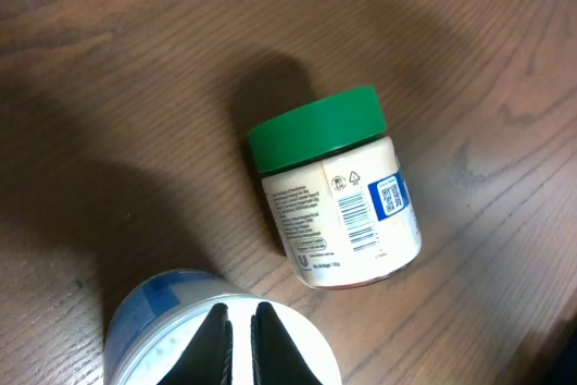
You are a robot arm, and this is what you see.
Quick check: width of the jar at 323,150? 2.4 inches
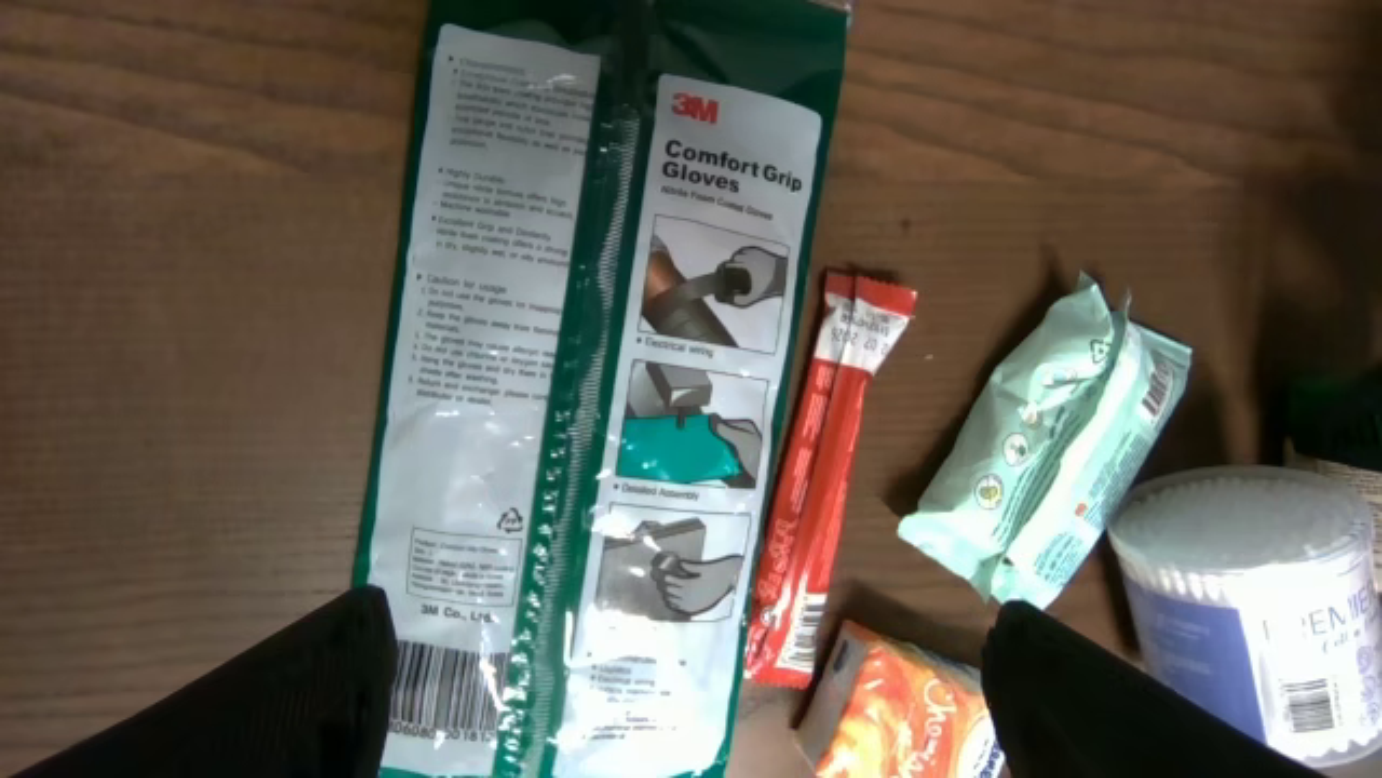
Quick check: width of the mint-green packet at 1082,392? 2.7 inches
